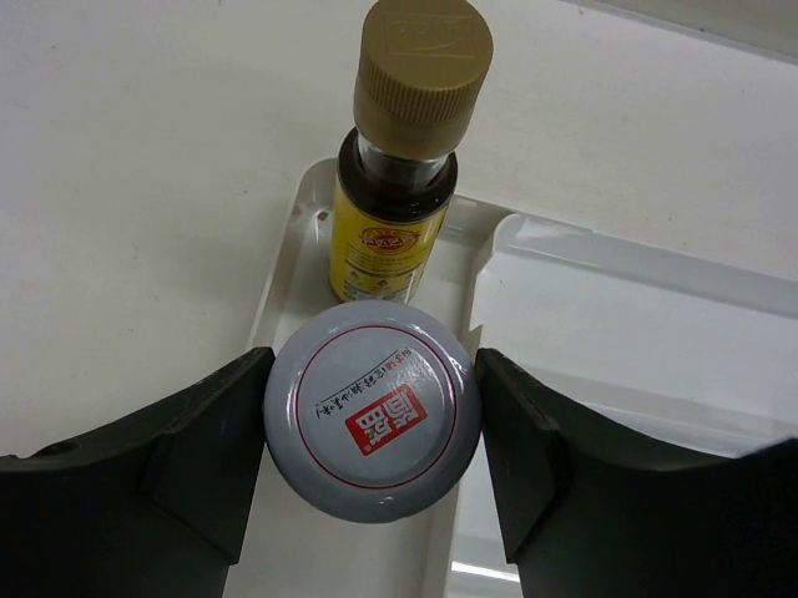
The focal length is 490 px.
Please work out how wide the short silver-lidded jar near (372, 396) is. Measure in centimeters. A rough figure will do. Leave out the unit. 6
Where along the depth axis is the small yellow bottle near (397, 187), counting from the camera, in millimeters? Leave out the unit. 138
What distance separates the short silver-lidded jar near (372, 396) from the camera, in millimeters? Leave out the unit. 131
